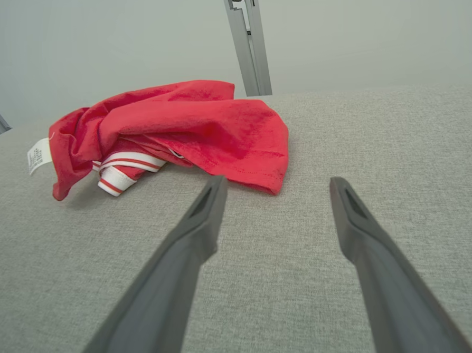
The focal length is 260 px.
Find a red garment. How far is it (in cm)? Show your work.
Pixel: (183, 119)
Opposite edges: (49, 142), (287, 136)
Apparent span = √((287 − 49)² + (142 − 136)²) = 238 px
True span ≈ 22.1 cm
Depth = focal length × true span / apparent span = 260 × 22.1 / 238 = 24.1 cm
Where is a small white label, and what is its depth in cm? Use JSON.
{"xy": [40, 152], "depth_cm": 23.3}
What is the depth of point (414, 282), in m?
0.063
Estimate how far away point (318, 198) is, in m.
0.220
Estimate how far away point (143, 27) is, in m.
0.687
